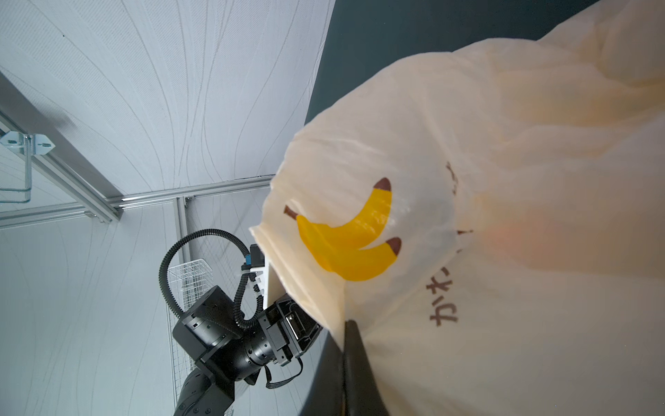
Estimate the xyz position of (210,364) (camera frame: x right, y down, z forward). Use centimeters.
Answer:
(-16.9, 20.2, 30.9)

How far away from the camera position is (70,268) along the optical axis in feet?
2.121

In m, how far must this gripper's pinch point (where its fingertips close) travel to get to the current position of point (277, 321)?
0.238

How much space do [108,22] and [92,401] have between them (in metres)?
0.769

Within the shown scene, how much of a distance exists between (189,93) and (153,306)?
56.3 cm

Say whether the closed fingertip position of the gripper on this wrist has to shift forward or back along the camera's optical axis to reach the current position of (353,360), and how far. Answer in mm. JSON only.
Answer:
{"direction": "back", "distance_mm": 23}

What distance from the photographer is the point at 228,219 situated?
2.765 ft

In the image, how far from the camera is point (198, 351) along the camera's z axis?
308mm

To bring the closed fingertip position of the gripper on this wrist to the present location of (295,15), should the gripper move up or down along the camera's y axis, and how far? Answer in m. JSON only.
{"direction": "up", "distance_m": 0.398}

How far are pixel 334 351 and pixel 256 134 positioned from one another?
71.6 centimetres

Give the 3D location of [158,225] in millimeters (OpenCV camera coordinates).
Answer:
(-582, 69, 755)

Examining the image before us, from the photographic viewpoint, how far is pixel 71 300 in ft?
2.034

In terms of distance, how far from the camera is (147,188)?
0.756 metres

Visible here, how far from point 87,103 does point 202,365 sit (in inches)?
20.80

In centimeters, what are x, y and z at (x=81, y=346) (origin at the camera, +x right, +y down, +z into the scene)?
(-64.9, 34.2, 58.9)

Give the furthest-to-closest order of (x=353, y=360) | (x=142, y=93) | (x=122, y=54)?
1. (x=142, y=93)
2. (x=122, y=54)
3. (x=353, y=360)

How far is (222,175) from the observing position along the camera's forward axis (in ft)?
2.719

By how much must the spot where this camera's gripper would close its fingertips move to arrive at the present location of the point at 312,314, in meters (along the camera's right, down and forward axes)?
(-0.009, -0.007, 0.001)

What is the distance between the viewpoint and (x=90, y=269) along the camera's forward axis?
658mm

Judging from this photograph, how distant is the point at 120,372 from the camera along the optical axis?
1.936 ft

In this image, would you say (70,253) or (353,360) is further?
(70,253)

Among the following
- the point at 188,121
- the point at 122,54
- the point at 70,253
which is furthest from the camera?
the point at 70,253

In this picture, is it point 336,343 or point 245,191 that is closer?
point 336,343

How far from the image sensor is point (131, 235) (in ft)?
2.367

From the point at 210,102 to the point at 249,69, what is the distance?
127 millimetres

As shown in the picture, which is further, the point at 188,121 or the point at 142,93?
the point at 188,121

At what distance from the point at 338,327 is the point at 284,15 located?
1.779ft
